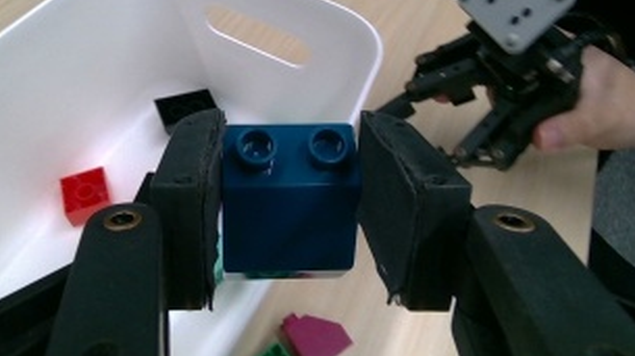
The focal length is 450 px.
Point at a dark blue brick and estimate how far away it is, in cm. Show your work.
Position in the image: (290, 194)
Opposite edges: (289, 126), (292, 276)
Size in pixels = sqrt((292 - 289)^2 + (276 - 126)^2) = 150 px
Actual size: about 3.2 cm
Depth = focal length * actual size / size in pixels = 450 * 3.2 / 150 = 9.6 cm
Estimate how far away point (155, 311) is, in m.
0.052
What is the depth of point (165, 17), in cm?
33.7
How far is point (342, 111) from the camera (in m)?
0.301
